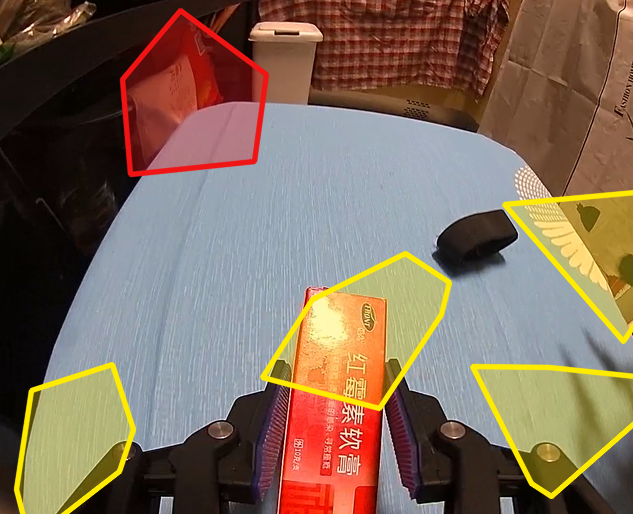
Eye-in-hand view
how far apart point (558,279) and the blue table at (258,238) Approximately 0.259 metres
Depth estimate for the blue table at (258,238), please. Approximately 0.227 metres
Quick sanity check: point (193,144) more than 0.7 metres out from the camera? No
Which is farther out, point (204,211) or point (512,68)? Point (512,68)
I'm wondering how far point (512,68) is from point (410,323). Approximately 1.027 metres
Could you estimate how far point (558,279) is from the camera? Approximately 0.236 metres
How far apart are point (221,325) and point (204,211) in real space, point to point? Approximately 0.101 metres
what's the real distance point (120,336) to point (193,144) Approximately 0.217 metres
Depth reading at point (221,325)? Approximately 0.178 metres
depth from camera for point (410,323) Approximately 0.193 metres
